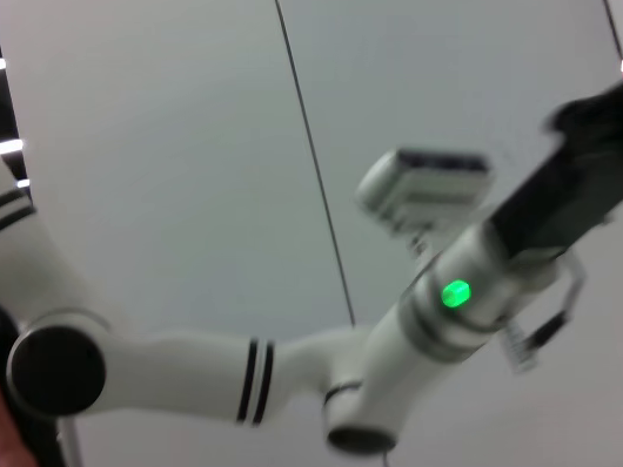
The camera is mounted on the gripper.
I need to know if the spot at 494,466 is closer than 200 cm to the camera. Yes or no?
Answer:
yes
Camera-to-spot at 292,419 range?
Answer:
88.5 cm
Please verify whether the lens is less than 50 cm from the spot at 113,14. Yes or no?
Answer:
no
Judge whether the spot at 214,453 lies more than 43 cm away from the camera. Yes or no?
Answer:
yes
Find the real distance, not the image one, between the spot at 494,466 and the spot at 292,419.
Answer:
24.6 cm
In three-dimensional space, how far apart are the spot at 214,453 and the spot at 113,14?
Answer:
58.6 cm
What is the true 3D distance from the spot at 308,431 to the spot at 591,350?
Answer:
35.3 cm
